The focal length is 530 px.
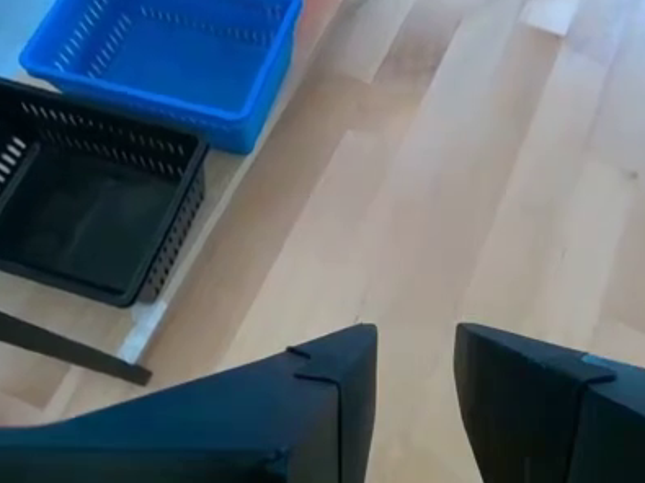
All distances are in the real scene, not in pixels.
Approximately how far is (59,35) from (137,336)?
0.699 feet

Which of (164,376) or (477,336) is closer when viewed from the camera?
(477,336)

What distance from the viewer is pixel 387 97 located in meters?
0.47

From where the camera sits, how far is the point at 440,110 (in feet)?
1.52

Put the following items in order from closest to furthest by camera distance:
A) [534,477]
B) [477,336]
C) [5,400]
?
[534,477]
[477,336]
[5,400]

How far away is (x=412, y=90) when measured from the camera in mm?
472

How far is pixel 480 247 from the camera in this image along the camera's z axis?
1.351 feet

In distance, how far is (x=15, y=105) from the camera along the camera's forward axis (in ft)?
1.24

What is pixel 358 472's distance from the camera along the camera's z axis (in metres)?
0.08

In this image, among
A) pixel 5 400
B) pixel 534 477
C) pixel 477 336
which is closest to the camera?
pixel 534 477

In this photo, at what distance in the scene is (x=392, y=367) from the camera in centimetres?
38.1

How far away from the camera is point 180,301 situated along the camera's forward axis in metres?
0.40

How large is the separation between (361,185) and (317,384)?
1.267 feet

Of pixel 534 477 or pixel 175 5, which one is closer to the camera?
pixel 534 477

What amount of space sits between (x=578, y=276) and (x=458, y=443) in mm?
160

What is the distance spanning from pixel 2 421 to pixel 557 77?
1.720 feet

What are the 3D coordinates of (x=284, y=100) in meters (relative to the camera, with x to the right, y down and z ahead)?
(-0.029, -0.113, 0.431)

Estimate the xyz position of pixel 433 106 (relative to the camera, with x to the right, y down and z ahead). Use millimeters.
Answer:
(99, -119, 464)

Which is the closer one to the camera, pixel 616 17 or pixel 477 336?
pixel 477 336

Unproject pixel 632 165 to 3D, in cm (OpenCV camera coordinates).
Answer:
(26.3, -6.5, 42.8)

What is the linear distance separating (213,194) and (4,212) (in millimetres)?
148

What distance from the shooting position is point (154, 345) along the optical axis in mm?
394

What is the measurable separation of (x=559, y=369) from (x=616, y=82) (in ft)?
1.62
